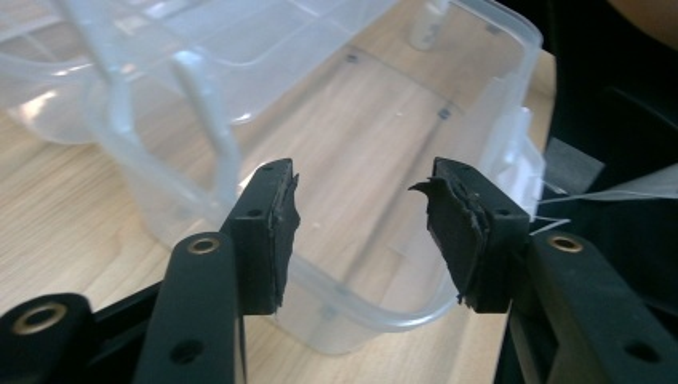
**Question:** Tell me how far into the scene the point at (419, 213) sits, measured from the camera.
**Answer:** 29.0cm.

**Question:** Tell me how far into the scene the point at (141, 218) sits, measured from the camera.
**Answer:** 22.9cm.

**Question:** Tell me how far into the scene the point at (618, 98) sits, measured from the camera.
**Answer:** 44.5cm.

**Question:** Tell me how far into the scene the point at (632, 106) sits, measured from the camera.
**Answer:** 43.6cm.

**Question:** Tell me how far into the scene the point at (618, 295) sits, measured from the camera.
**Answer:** 5.8cm.

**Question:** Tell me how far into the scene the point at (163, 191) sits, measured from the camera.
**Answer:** 14.2cm.

